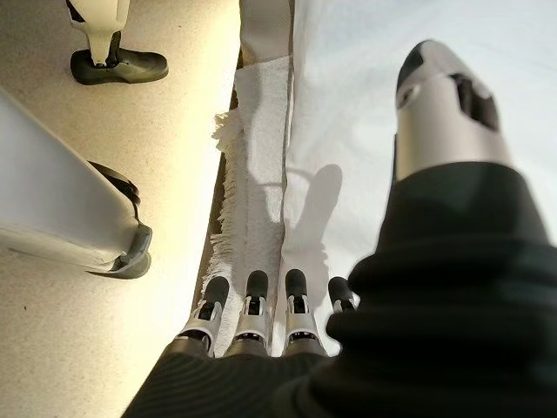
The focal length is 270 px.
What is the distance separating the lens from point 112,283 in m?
0.447

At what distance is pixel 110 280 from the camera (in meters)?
0.447

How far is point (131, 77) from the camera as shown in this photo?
1.697ft

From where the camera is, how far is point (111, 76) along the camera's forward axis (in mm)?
509

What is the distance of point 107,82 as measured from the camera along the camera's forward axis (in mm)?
515

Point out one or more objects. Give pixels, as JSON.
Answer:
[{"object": "fringed white cloth", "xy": [252, 156]}]

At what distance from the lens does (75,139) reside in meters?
0.480

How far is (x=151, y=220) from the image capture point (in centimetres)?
48.3

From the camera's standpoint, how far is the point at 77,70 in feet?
1.616
